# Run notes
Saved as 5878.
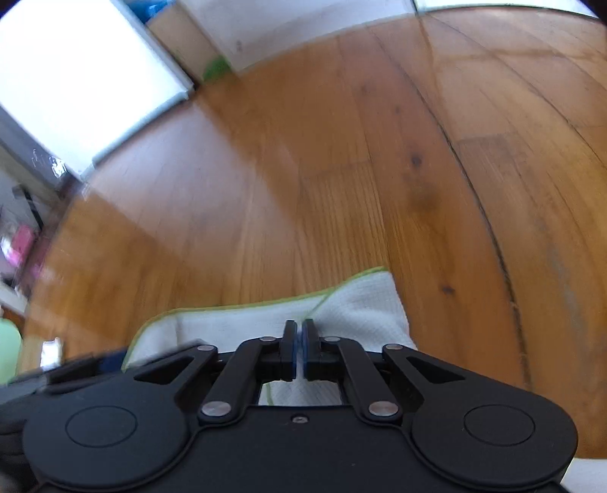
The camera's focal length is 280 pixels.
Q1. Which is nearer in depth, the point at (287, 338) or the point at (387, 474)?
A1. the point at (387, 474)

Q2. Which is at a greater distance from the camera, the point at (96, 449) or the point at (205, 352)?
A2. the point at (205, 352)

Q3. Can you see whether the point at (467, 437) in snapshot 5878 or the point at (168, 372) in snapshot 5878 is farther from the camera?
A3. the point at (168, 372) in snapshot 5878

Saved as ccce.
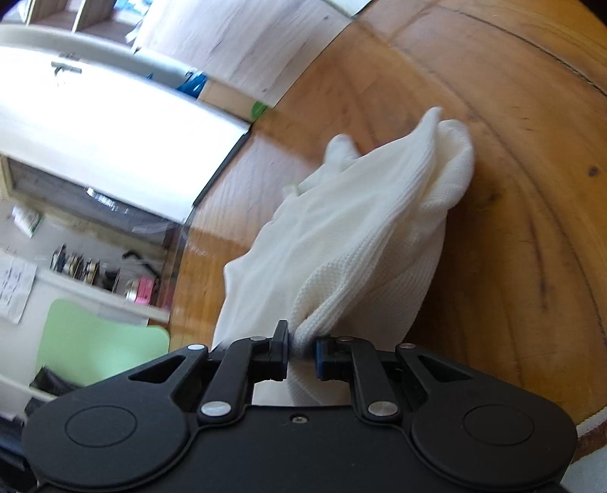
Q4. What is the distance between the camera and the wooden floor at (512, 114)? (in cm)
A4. about 18.3 centimetres

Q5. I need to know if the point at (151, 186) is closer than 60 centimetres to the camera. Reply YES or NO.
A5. NO

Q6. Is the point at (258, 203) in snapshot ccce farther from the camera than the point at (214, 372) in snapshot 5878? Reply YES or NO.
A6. YES

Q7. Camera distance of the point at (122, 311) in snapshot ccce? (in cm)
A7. about 105.6 centimetres

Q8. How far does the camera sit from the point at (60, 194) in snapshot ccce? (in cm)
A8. about 164.9 centimetres

